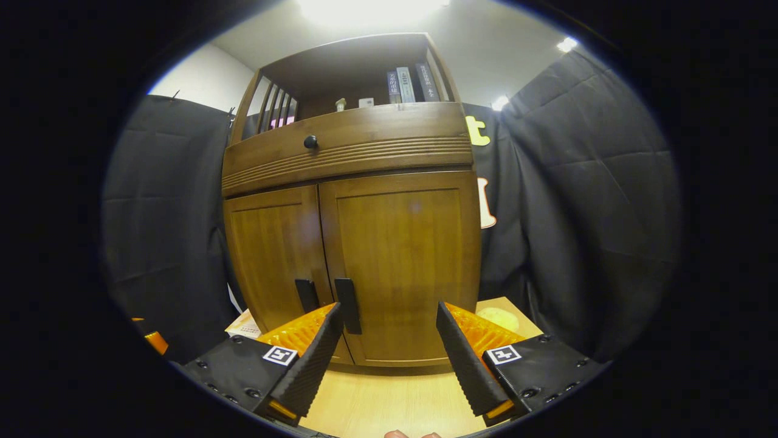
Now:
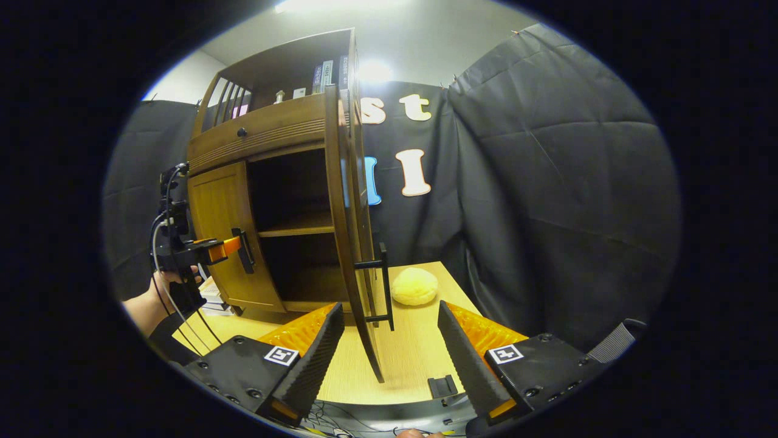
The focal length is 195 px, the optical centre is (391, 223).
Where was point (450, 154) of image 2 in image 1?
[511, 181]
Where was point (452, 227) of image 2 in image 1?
[515, 260]
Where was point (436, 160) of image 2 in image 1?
[498, 189]
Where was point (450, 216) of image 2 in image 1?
[513, 249]
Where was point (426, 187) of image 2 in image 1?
[492, 219]
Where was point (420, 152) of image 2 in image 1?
[484, 181]
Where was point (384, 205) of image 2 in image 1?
hidden
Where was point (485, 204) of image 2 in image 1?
[551, 235]
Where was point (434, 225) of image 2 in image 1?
[496, 259]
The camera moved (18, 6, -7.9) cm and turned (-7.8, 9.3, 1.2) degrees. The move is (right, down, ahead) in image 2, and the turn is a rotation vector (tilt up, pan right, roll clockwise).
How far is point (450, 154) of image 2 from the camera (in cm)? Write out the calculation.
Same point in image 1: (511, 181)
Lens distortion: too large to triangulate
Depth by eye ≈ 113.3 cm
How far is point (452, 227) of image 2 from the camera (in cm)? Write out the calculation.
Same point in image 1: (515, 260)
Lens distortion: too large to triangulate
Depth by eye ≈ 115.9 cm
